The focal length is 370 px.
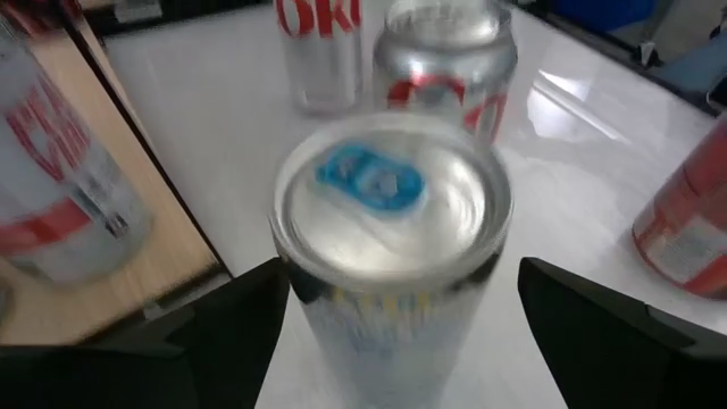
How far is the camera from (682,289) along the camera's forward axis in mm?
194

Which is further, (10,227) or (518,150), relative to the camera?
(518,150)

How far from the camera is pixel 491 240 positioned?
0.232ft

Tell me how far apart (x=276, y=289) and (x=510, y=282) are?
0.156 m

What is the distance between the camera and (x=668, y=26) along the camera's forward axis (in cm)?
209.4

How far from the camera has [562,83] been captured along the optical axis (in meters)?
0.334

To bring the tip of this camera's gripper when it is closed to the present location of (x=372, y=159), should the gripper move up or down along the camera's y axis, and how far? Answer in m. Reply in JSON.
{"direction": "up", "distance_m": 0.030}

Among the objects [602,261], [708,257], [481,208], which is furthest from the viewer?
[602,261]

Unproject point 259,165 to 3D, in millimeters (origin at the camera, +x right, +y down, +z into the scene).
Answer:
(-81, -33, 279)

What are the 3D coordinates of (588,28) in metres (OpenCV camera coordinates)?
(1.361, -1.100, 2.226)

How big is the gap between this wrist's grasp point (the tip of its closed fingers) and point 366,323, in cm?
3.8

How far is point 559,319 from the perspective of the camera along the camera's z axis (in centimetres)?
8.6

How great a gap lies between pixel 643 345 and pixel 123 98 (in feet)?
1.072

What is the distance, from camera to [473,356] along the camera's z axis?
0.600 feet

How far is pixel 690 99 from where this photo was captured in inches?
12.05

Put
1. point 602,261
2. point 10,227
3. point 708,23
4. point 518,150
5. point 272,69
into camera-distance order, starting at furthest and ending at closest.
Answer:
point 708,23
point 272,69
point 518,150
point 602,261
point 10,227

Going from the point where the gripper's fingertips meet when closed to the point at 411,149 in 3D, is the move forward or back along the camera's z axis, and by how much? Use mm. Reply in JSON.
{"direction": "back", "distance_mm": 22}

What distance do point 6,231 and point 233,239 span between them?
0.112m

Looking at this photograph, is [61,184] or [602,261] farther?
[602,261]

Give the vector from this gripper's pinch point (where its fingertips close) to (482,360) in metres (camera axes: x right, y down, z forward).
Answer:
(0.047, 0.056, 0.072)

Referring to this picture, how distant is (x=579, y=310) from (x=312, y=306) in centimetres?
5.8

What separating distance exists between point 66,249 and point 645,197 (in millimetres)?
325

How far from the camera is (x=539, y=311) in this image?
9.4cm

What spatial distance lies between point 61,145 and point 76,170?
11 mm

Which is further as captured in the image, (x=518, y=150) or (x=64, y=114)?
(x=518, y=150)

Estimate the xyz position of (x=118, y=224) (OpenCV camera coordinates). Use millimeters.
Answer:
(-110, 7, 162)

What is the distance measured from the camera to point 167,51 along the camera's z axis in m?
0.408
